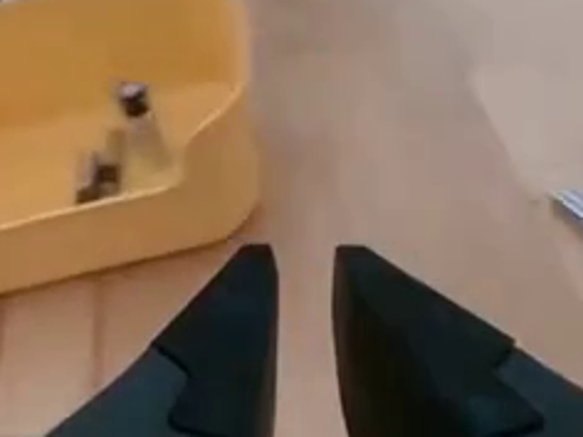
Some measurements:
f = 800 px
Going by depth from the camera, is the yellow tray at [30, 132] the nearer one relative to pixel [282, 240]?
Nope
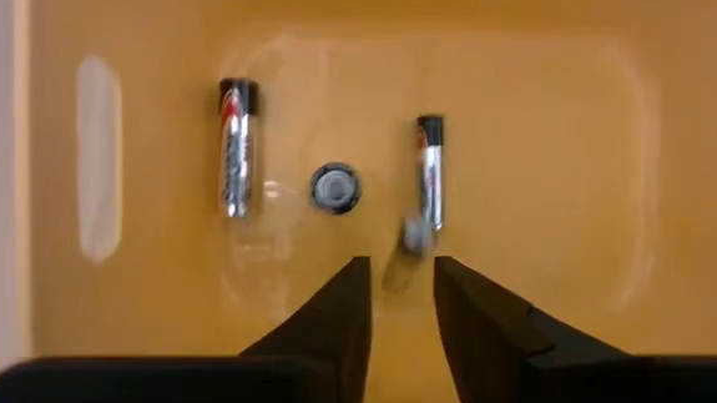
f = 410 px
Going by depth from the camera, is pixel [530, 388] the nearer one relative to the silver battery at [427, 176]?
Yep
